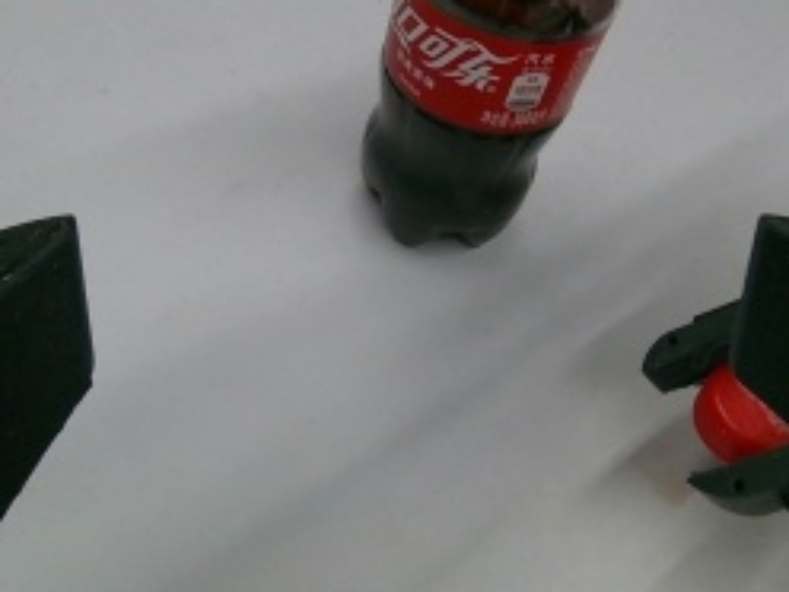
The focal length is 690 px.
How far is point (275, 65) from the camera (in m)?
0.30
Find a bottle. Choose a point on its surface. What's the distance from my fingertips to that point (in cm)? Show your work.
Where the fingertips would meet: at (428, 275), depth ≈ 11.2 cm
Bottle: at (504, 7), depth ≈ 17.6 cm
Ahead = object depth - fingertip depth = 17.6 - 11.2 = 6.4 cm
Right of the fingertips ≈ 2.5 cm
Down from the fingertips ≈ -6.4 cm
Total distance = √(ahead² + right² + down²) = √(6.4² + 2.5² + (-6.4)²) = 9.4 cm
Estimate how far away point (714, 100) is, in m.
0.33
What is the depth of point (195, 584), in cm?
17.4
